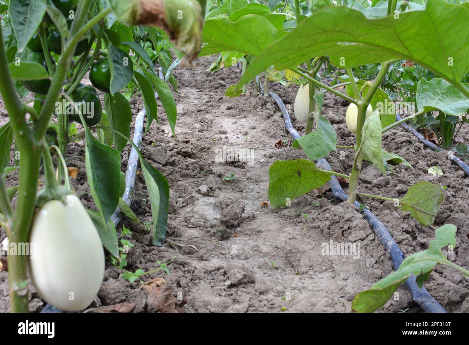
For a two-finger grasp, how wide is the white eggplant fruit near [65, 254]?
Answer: 8.2 cm
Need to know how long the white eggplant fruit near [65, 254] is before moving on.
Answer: 12.2 cm
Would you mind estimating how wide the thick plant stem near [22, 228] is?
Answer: 2.3 cm
